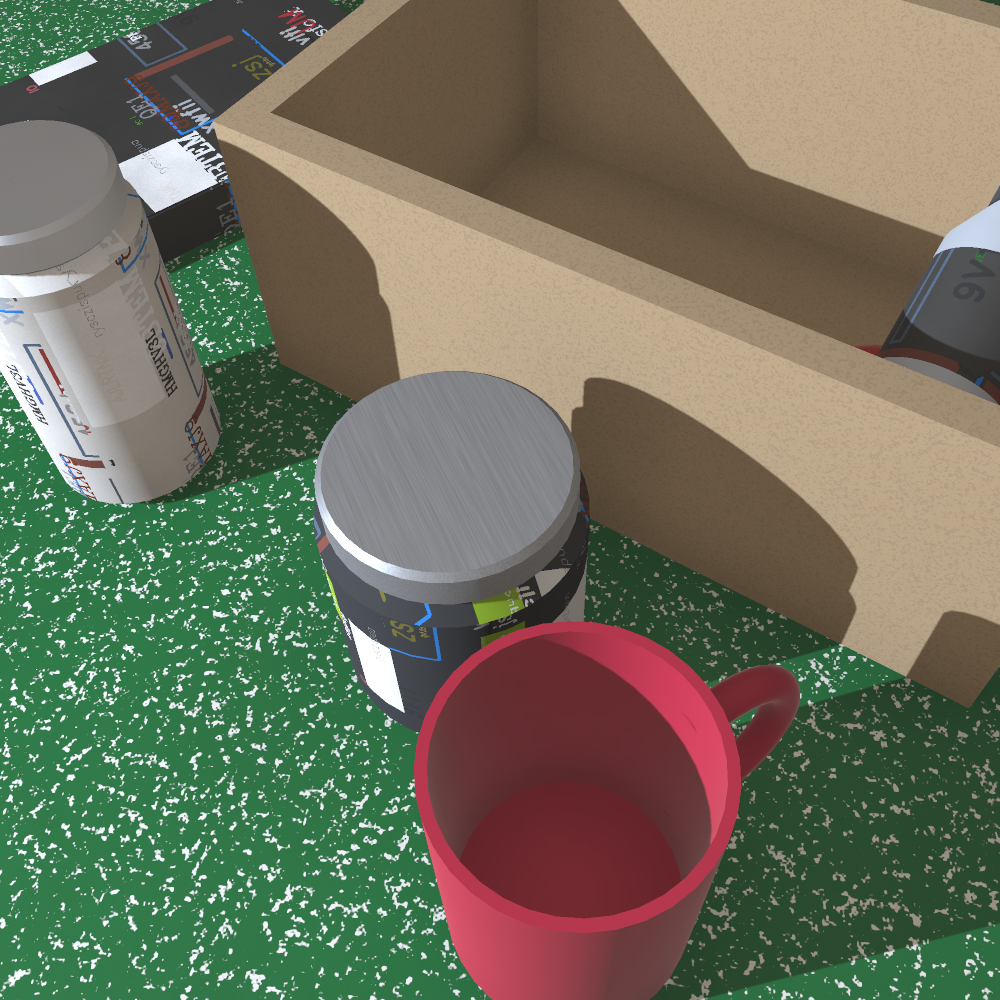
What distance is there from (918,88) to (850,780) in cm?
26.3

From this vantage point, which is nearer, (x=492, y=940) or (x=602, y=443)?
(x=492, y=940)

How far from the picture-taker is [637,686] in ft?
0.945

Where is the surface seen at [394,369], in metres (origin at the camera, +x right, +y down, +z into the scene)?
(-0.040, -0.050, 0.422)

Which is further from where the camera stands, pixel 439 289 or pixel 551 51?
pixel 551 51

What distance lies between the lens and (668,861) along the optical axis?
1.110 feet

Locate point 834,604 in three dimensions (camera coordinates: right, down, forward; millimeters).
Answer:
(112, 35, 370)

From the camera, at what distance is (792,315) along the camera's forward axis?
0.475 meters

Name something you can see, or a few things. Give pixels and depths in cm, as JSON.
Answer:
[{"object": "mug", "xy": [585, 804], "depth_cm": 35.0}]

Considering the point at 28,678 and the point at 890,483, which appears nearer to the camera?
the point at 890,483

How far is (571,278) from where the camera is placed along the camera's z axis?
12.93 inches

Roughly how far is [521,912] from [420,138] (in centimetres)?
33.3

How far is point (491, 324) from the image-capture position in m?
0.367

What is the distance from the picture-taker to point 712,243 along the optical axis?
0.503m

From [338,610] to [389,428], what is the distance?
0.060m

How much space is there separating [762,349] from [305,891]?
213 millimetres

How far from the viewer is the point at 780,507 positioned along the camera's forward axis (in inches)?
13.77

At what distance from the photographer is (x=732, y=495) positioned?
35.9cm
